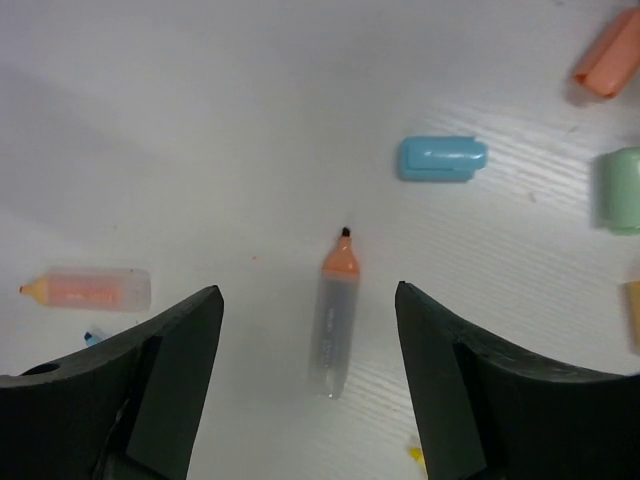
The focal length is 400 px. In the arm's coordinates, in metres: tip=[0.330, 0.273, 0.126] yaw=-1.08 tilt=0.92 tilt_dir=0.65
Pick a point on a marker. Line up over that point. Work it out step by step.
Marker: at (341, 269)
Spot straight below the gripper: (343, 278)
Gap right in the picture ≈ -0.001 m
Gap up in the picture ≈ 0.005 m
Picture right, in the arm's axes = (cos(yaw), sin(yaw)) = (cos(-1.08), sin(-1.08)) = (0.471, -0.882)
Picture up, in the arm's axes = (-sin(yaw), cos(yaw)) = (0.882, 0.471)
Move = gap right · picture right + gap up · picture up = -0.001 · (0.471, -0.882) + 0.005 · (0.882, 0.471) = (0.004, 0.003) m
Goal = tip + move = (0.330, 0.273) + (0.004, 0.003) = (0.334, 0.276) m
Distance to move = √(0.004² + 0.003²) = 0.005 m
Lined up before the move (within 0.02 m)? 0.005 < 0.02, so yes
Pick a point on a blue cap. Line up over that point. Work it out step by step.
Blue cap: at (430, 159)
Spot straight below the gripper: (343, 278)
Gap right in the picture ≈ 0.051 m
Gap up in the picture ≈ 0.065 m
Picture right, in the arm's axes = (cos(yaw), sin(yaw)) = (cos(-1.08), sin(-1.08)) = (0.471, -0.882)
Picture up, in the arm's axes = (-sin(yaw), cos(yaw)) = (0.882, 0.471)
Move = gap right · picture right + gap up · picture up = 0.051 · (0.471, -0.882) + 0.065 · (0.882, 0.471) = (0.081, -0.014) m
Goal = tip + move = (0.330, 0.273) + (0.081, -0.014) = (0.411, 0.259) m
Distance to move = √(0.081² + (-0.014)²) = 0.082 m
Lined up before the move (within 0.02 m)? 0.082 ≥ 0.02, so no
